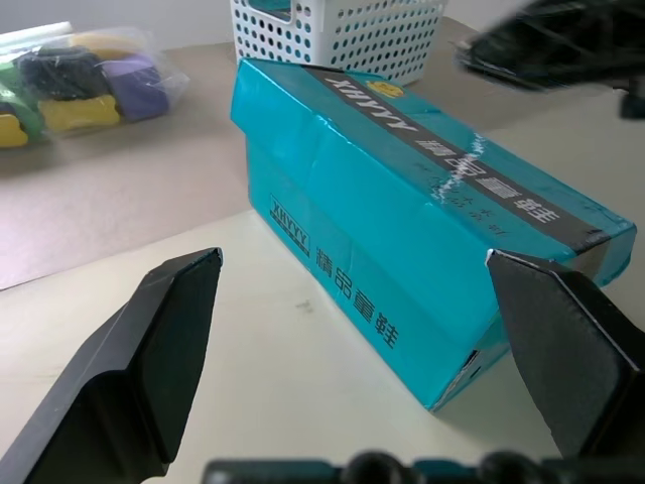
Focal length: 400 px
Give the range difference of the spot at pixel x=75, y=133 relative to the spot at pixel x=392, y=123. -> 0.169 metres
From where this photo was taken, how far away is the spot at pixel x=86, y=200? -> 0.332 metres
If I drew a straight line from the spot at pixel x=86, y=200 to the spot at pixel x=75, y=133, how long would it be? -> 0.117 metres
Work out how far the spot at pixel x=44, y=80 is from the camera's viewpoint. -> 0.363 metres
